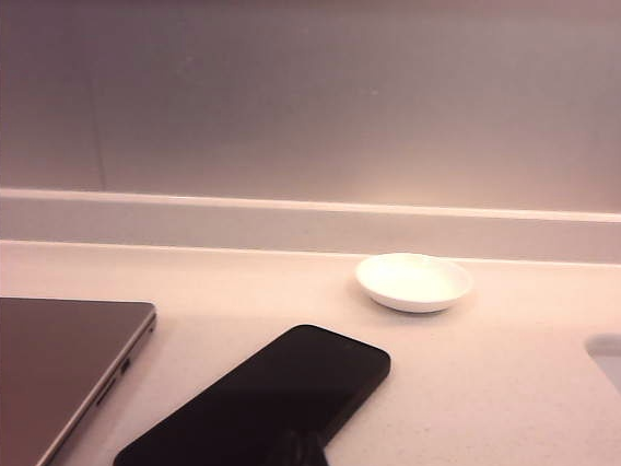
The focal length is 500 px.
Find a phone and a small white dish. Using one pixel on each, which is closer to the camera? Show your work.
Phone: pixel (303, 385), depth ≈ 30.6 cm
Small white dish: pixel (417, 283), depth ≈ 45.7 cm
Comparison: 30.6 < 45.7
Closer: phone
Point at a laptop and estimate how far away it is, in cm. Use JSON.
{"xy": [62, 352], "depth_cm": 30.6}
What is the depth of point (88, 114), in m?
0.490
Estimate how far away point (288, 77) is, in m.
0.482
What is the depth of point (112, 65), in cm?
47.3
